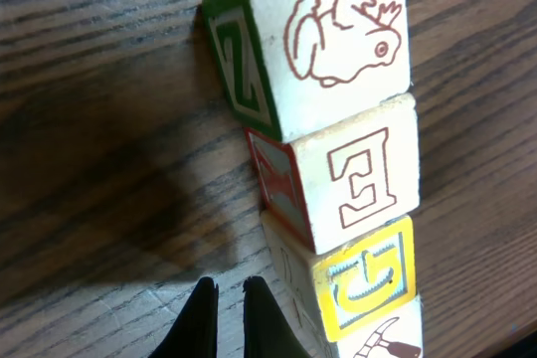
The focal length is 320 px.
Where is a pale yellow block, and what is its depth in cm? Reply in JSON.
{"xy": [350, 283], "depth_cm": 8.2}
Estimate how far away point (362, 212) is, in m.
0.074
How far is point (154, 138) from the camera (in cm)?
8.4
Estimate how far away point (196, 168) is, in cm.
9.1
